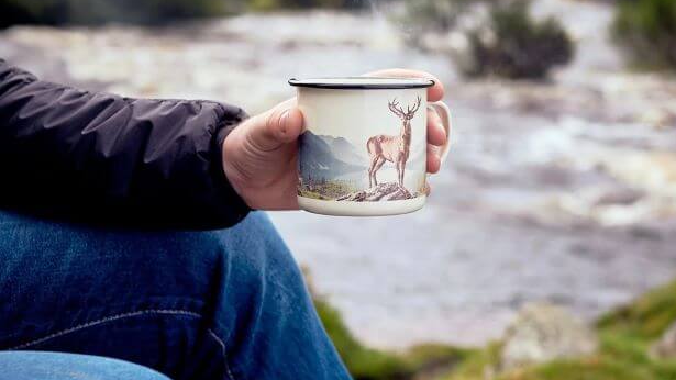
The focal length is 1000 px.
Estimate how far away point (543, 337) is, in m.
2.023
